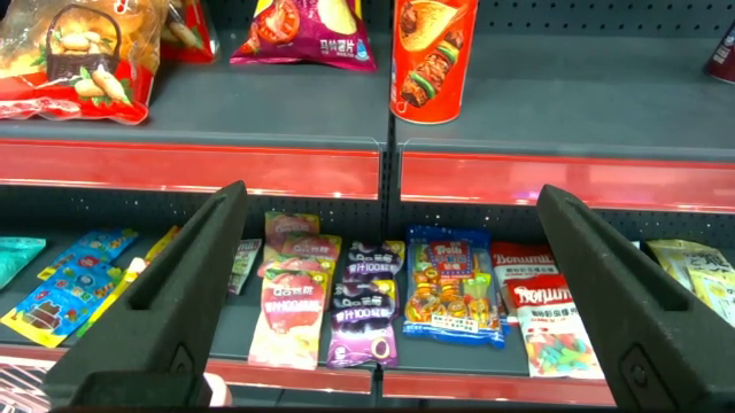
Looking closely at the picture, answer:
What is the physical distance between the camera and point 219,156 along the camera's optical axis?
1.029 ft

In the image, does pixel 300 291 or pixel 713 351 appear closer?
pixel 713 351

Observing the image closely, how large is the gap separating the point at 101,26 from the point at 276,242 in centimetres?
46.5

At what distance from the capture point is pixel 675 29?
0.50m

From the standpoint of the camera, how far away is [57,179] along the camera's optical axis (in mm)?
336

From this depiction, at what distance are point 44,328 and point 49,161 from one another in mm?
511

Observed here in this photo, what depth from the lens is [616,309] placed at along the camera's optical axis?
0.297 ft

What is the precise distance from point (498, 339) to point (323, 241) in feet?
1.16

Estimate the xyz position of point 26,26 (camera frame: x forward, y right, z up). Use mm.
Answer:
(347, -310, 170)

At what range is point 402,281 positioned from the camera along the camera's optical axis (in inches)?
26.78

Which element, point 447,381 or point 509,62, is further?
point 447,381

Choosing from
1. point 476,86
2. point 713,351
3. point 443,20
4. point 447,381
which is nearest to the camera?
point 713,351

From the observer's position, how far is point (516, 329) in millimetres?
622

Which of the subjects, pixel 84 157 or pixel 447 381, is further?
pixel 447 381

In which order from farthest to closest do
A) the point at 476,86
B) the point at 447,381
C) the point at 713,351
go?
1. the point at 447,381
2. the point at 476,86
3. the point at 713,351

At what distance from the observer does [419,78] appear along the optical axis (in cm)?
31.1

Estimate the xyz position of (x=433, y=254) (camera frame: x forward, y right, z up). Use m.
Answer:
(0.699, 0.125, -0.077)

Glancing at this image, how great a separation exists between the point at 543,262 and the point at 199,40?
65.3cm

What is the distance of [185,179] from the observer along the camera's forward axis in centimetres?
32.2

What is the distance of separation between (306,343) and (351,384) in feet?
0.31

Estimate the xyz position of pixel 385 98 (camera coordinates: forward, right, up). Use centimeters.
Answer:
(37.8, 2.0, 11.4)

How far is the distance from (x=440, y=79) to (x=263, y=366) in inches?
19.52

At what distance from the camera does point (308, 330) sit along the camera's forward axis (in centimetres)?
60.3
